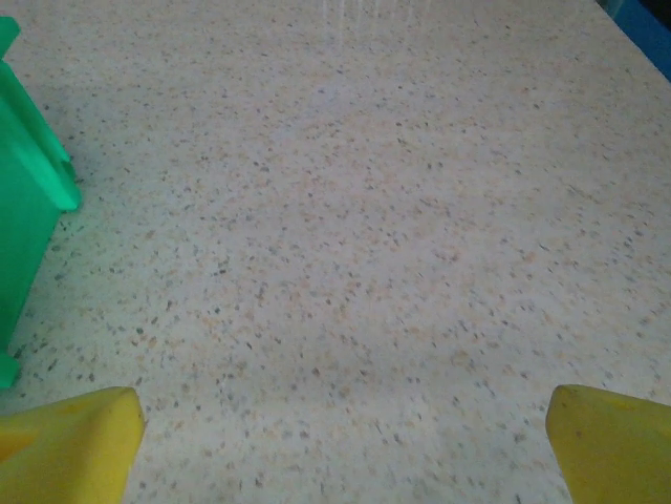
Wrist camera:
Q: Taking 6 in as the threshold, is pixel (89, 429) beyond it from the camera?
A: no
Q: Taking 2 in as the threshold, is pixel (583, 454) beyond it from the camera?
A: yes
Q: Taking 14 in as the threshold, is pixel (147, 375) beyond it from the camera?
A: no
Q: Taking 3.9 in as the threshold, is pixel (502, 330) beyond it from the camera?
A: yes
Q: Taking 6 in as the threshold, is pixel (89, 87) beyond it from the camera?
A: yes
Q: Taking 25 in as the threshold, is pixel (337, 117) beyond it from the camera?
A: no
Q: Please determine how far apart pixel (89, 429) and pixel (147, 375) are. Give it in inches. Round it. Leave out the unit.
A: 4
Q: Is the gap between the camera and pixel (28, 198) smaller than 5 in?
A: no
